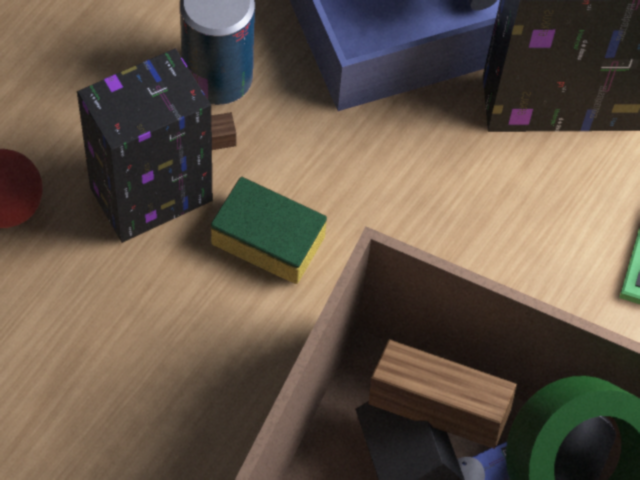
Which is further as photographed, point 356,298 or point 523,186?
point 523,186

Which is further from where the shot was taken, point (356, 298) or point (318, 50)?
point (318, 50)

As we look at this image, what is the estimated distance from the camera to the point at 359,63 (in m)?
1.604

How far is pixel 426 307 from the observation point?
1468 mm

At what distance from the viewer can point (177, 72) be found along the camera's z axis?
148.4 centimetres

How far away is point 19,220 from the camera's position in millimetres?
1563

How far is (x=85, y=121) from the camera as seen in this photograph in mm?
1494

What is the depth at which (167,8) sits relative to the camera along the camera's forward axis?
1.711 meters

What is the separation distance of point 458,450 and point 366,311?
0.141m

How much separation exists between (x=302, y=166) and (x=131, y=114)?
0.224 m

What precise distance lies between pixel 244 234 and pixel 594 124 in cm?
35.0

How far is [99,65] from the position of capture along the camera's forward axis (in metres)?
1.677

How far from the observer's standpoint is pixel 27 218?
1.571 meters

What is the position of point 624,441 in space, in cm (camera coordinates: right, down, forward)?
(23.5, 15.5, 137.8)

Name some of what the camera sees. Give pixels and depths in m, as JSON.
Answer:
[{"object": "block", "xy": [223, 131], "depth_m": 1.623}, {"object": "can", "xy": [219, 46], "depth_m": 1.572}]

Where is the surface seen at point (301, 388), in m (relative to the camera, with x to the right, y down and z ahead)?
(-0.014, 0.115, 1.383)

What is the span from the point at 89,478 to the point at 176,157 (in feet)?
0.913

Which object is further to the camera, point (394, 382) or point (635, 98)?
point (635, 98)
